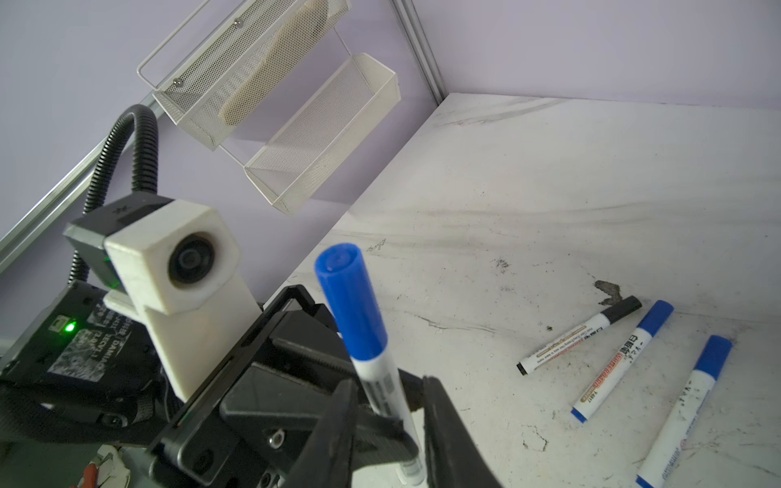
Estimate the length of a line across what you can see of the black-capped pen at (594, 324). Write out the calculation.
Real size ≈ 13.8 cm
Opposite edges: (519, 369), (637, 299)
Apparent size = √((637 - 519)² + (369 - 299)²) = 137 px
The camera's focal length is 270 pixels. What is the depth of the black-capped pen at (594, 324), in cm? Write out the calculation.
Depth = focal length · real size / apparent size = 270 · 13.8 / 137 = 27.2 cm
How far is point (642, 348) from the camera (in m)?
0.26
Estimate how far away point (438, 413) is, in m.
0.07
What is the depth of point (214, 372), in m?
0.14
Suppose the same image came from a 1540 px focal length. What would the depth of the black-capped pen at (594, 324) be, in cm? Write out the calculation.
Depth = focal length · real size / apparent size = 1540 · 13.8 / 137 = 155.1 cm
